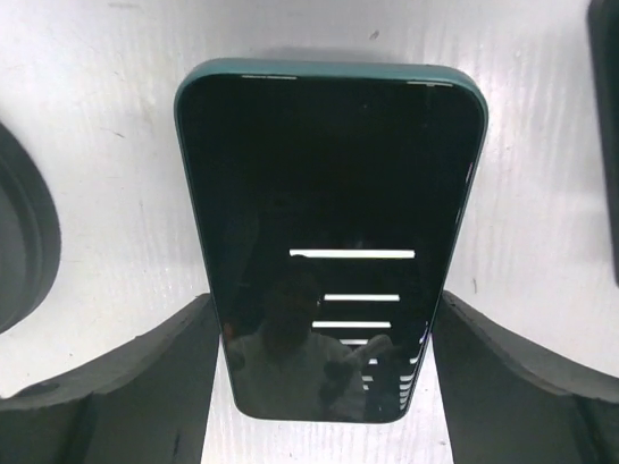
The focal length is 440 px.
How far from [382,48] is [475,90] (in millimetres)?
61

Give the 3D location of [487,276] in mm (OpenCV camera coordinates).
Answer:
(71, 18, 172)

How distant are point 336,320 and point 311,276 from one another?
0.065 ft

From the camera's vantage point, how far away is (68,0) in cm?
15.7

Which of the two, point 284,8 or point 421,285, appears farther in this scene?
point 284,8

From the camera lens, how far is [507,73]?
0.15 m

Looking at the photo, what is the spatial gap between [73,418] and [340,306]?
84 millimetres

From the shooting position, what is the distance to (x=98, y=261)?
0.19m

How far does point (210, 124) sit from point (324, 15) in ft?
0.23

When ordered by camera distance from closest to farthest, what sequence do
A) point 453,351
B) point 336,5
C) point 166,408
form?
point 166,408
point 453,351
point 336,5

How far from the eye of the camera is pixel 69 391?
7.3cm

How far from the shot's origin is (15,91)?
0.17 metres

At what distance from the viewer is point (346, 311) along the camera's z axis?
0.448 feet

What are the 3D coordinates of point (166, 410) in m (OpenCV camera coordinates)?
(-0.031, 0.039, 0.097)

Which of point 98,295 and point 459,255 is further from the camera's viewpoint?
point 98,295

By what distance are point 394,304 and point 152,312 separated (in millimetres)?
111

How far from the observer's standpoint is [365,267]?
12.7 centimetres

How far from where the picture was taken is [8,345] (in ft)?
0.68

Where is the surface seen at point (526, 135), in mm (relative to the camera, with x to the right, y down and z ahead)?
(77, -34, 154)

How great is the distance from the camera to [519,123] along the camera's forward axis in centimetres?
15.3

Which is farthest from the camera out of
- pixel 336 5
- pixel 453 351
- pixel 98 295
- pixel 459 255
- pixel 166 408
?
pixel 98 295

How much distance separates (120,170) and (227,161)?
84 millimetres
